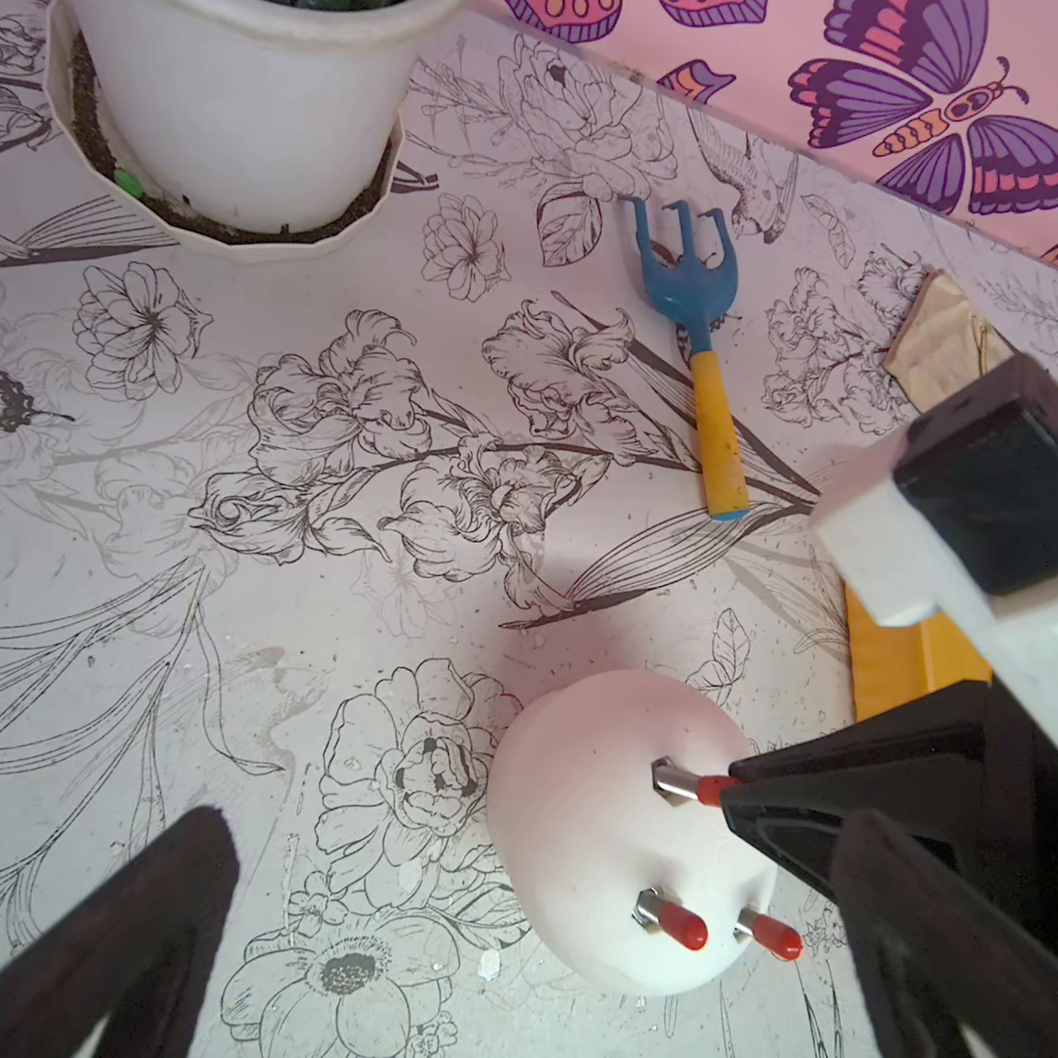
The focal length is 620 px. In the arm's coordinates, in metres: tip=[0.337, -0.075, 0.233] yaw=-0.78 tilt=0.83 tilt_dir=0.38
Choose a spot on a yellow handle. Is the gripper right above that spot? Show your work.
Yellow handle: at (724, 473)
Where the gripper would land: (349, 738)
Error right in the image ≈ 0.212 m
Error up in the image ≈ 0.140 m
Image right, in the arm's axes = (cos(yaw), sin(yaw)) = (cos(-0.78), sin(-0.78)) = (0.711, -0.703)
Image up, in the arm's axes = (-sin(yaw), cos(yaw)) = (0.703, 0.711)
Move = error right × image right + error up × image up = 0.212 × (0.711, -0.703) + 0.140 × (0.703, 0.711) = (0.249, -0.049) m
New position = tip + move = (0.337, -0.075) + (0.249, -0.049) = (0.586, -0.124) m
Distance to move = √(0.249² + (-0.049)²) = 0.254 m
Lined up (within 0.02 m)? 0.254 ≥ 0.02, so no
